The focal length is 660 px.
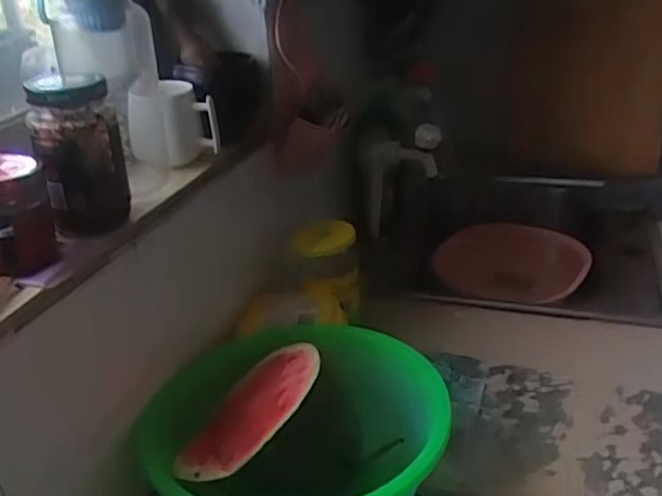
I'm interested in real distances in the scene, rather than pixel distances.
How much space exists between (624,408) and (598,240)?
49.5 cm

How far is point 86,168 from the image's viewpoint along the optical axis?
572 millimetres

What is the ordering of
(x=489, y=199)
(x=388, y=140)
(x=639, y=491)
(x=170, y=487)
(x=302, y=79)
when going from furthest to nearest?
1. (x=489, y=199)
2. (x=388, y=140)
3. (x=302, y=79)
4. (x=639, y=491)
5. (x=170, y=487)

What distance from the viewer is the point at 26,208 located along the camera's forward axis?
1.708 ft

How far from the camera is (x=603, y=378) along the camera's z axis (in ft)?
3.03

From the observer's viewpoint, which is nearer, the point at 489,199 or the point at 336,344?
the point at 336,344

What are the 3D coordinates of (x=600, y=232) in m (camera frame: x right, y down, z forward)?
(0.488, -0.029, 1.195)

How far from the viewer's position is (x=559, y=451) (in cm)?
69.7

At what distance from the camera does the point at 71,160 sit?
556 millimetres

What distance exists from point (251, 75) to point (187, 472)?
498mm

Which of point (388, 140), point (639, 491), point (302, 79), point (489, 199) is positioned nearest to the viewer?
point (639, 491)

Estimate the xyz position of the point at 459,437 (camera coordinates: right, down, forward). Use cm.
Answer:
(14.1, 20.8, 72.4)

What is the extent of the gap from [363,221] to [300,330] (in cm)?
56.9

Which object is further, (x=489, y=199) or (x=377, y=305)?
(x=489, y=199)

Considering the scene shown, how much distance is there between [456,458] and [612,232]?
26.11 inches

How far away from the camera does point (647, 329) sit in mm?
885

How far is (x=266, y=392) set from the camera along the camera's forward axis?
642 millimetres

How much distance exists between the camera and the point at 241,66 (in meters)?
0.84

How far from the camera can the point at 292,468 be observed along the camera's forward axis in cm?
56.9

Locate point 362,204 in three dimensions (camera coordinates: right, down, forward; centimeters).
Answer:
(6.0, -8.2, 123.1)

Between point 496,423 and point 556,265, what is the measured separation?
54.3cm

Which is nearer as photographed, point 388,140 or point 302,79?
point 302,79

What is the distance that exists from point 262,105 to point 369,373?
0.40 m
